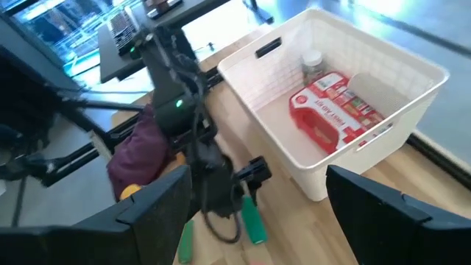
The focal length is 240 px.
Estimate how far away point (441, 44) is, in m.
1.741
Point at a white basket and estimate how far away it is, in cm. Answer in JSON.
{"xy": [263, 79], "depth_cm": 69.1}
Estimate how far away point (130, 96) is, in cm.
101.7
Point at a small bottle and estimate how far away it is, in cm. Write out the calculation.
Position in the image: (313, 65)
Opposite edges: (302, 68), (324, 66)
Apparent size = sqrt((324 - 302)**2 + (68 - 66)**2) = 22 px
Actual size ~ 6.0 cm
Depth = focal length * actual size / apparent size = 240 * 6.0 / 22 = 65.5 cm
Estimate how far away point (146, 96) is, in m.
1.004
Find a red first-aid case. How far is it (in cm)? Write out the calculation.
Position in the image: (331, 113)
Opposite edges: (304, 131), (355, 95)
Apparent size = sqrt((355 - 304)**2 + (131 - 95)**2) = 62 px
Actual size ~ 14.9 cm
Depth = focal length * actual size / apparent size = 240 * 14.9 / 62 = 57.7 cm
